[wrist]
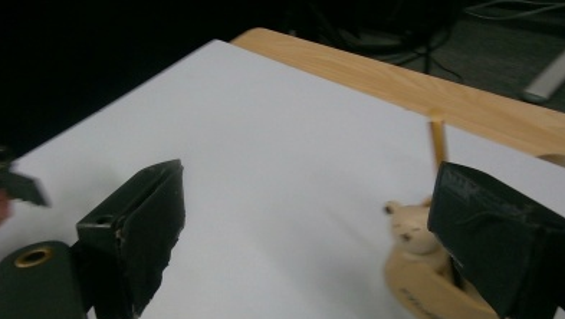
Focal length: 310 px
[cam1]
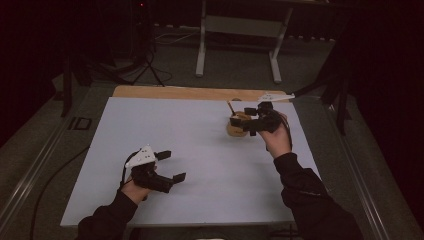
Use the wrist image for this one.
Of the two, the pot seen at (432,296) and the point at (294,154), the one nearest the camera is the pot seen at (432,296).
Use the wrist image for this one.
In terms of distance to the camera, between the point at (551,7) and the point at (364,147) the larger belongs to the point at (551,7).
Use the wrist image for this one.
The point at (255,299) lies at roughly 254 mm from the camera.
